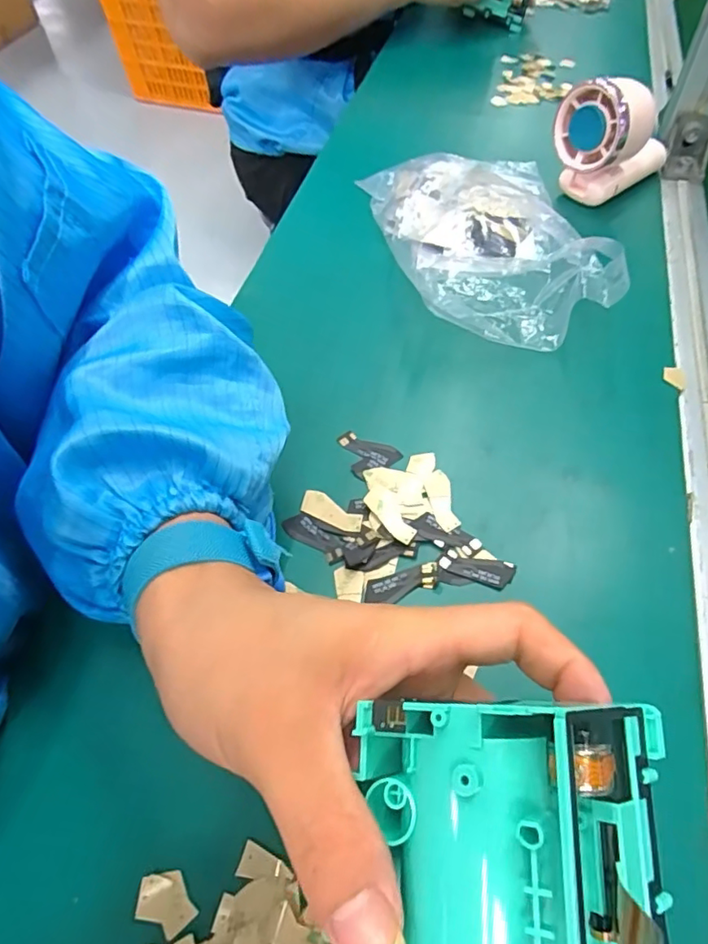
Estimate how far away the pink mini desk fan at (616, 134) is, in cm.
44.5
